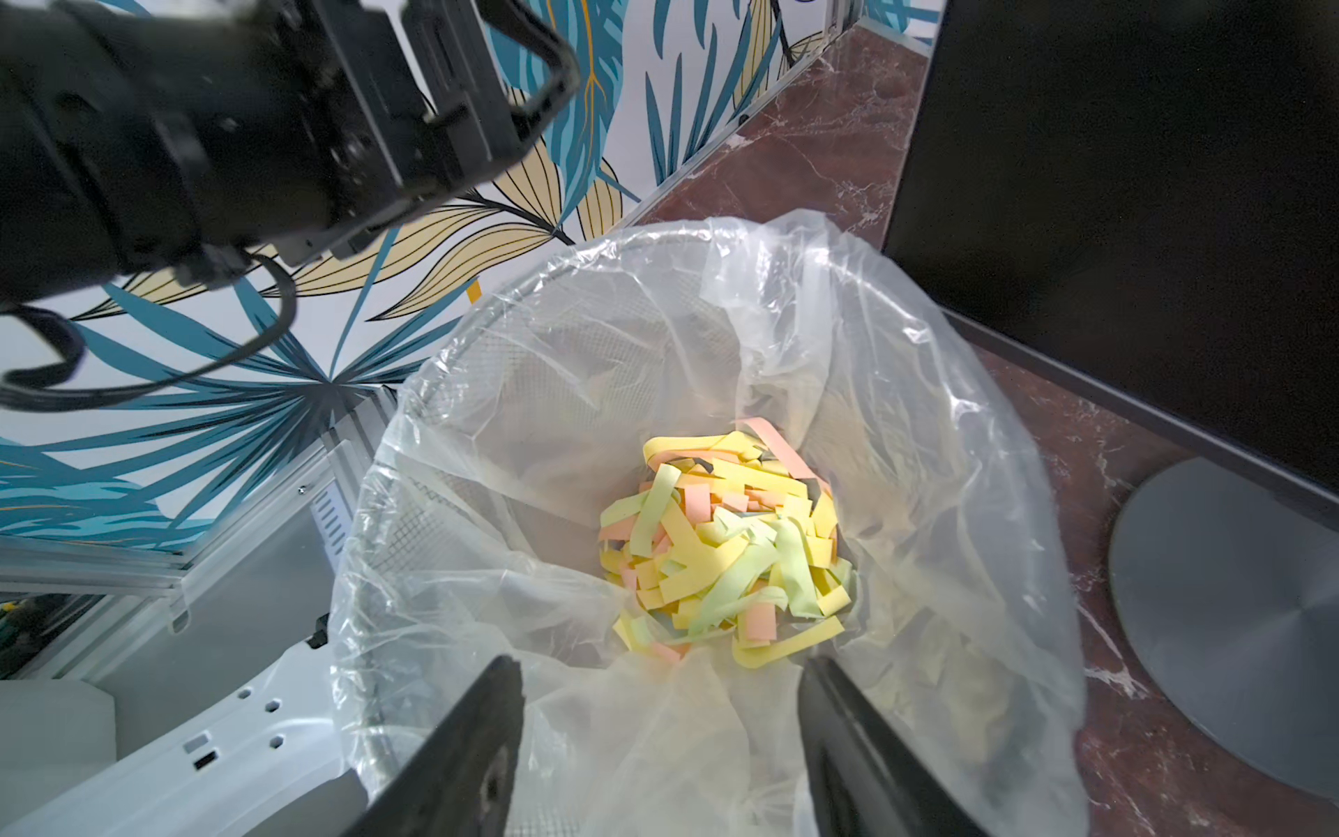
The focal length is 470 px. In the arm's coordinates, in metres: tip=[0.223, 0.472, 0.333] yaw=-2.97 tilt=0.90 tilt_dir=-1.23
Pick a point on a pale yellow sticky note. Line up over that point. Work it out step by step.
Pale yellow sticky note: at (750, 658)
Going straight down, the gripper lands at: (731, 649)
Offset right in the image: about 0.011 m
Offset up in the image: about -0.004 m
Image right, in the arm's axes = (cos(yaw), sin(yaw)) = (cos(-2.97), sin(-2.97)) = (-0.985, -0.171)
Image up, in the arm's axes = (-sin(yaw), cos(yaw)) = (0.171, -0.985)
Move = offset right * image right + offset up * image up = 0.011 * (-0.985, -0.171) + (-0.004) * (0.171, -0.985) = (-0.012, 0.002) m
New position = tip + move = (0.223, 0.472) + (-0.012, 0.002) = (0.211, 0.474) m
Length of the move = sqrt((-0.012)^2 + 0.002^2) = 0.012 m
Lined up already (within 0.02 m)? 0.012 < 0.02, so yes
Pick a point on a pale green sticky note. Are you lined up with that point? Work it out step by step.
Pale green sticky note: at (667, 475)
Going straight down, the gripper lands at: (731, 649)
Offset right in the image: about -0.045 m
Offset up in the image: about 0.113 m
Image right, in the arm's axes = (cos(yaw), sin(yaw)) = (cos(-2.97), sin(-2.97)) = (-0.985, -0.171)
Image up, in the arm's axes = (-sin(yaw), cos(yaw)) = (0.171, -0.985)
Move = offset right * image right + offset up * image up = -0.045 * (-0.985, -0.171) + 0.113 * (0.171, -0.985) = (0.064, -0.104) m
New position = tip + move = (0.223, 0.472) + (0.064, -0.104) = (0.287, 0.368) m
Length of the move = sqrt(0.064^2 + (-0.104)^2) = 0.122 m
Lined up (within 0.02 m)? 0.122 >= 0.02, so no
